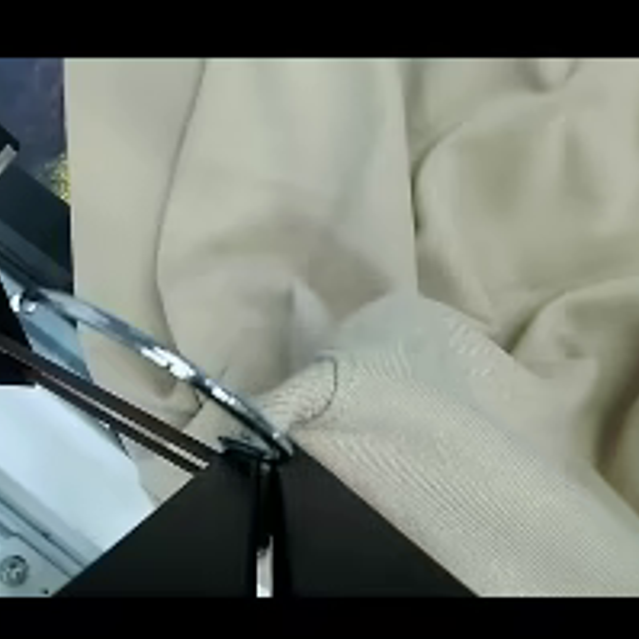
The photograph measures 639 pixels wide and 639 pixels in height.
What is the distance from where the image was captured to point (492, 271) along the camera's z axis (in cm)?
45.1

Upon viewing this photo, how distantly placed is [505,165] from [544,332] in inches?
4.02

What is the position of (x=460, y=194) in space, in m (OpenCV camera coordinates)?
(0.083, -0.074, 0.450)

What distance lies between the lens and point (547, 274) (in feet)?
1.486

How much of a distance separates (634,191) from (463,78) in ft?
0.383

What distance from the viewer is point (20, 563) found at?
0.487 metres

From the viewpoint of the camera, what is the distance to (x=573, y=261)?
17.76 inches

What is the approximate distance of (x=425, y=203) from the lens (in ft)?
1.443

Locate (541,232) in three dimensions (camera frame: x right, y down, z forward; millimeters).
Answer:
(131, -51, 453)

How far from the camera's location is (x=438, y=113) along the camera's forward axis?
1.487ft

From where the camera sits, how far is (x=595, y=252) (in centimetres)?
44.8

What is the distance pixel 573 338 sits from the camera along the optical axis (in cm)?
43.6

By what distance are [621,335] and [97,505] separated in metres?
0.345

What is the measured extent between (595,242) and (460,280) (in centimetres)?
8.4

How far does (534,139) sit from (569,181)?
0.032 m

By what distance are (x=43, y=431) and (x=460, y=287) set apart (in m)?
0.291

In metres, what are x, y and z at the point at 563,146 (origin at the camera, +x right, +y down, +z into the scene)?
(0.139, -0.099, 0.444)

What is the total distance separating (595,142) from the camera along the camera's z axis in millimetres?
442
